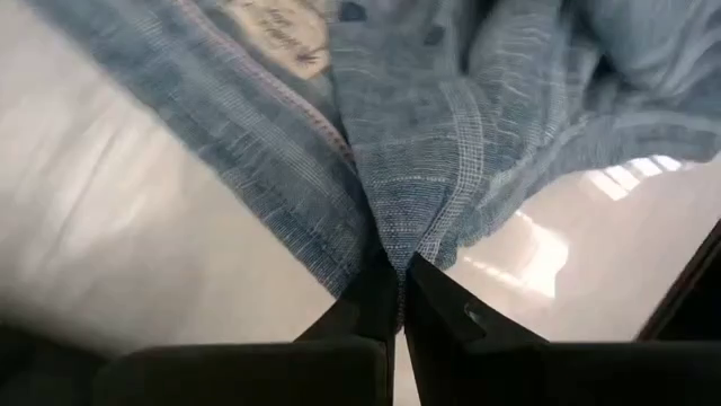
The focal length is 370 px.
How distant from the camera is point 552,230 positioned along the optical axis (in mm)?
254

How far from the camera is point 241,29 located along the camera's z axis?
16.7cm

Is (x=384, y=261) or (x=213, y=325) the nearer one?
(x=384, y=261)

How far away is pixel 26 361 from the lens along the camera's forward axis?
0.171 meters

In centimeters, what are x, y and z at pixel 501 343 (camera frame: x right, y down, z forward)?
(2.2, 2.1, 5.7)

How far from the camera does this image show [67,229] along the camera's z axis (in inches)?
6.84

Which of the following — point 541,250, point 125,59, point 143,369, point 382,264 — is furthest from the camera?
point 541,250

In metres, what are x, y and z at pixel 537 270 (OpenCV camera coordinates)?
(0.125, 0.045, 0.260)

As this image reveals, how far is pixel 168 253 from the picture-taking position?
18.8cm

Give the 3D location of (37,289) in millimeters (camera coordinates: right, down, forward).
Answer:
(-159, 40, 176)

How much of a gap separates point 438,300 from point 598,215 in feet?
0.801

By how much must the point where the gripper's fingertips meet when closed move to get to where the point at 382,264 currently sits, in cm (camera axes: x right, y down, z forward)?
(-0.5, -0.4, -1.4)

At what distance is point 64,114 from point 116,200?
4.3 centimetres

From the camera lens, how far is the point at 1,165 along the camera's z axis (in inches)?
6.36

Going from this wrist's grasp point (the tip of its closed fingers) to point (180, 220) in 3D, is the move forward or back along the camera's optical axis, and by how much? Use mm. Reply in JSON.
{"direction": "forward", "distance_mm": 77}

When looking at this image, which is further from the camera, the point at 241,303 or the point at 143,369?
the point at 241,303

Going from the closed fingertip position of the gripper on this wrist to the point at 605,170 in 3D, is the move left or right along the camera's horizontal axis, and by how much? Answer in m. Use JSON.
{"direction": "right", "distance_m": 0.158}

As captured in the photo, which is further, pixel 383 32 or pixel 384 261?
pixel 383 32

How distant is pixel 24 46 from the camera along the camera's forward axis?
0.506ft

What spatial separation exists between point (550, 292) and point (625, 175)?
99mm

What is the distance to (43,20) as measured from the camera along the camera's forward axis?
15.4 cm

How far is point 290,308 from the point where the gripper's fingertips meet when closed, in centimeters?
12.4

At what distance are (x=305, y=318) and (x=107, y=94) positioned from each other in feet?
0.506

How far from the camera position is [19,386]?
0.165m

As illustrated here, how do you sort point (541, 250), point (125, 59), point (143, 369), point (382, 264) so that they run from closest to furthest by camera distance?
point (143, 369)
point (382, 264)
point (125, 59)
point (541, 250)

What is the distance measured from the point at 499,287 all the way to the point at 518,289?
0.053ft

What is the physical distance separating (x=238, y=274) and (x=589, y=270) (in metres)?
0.247
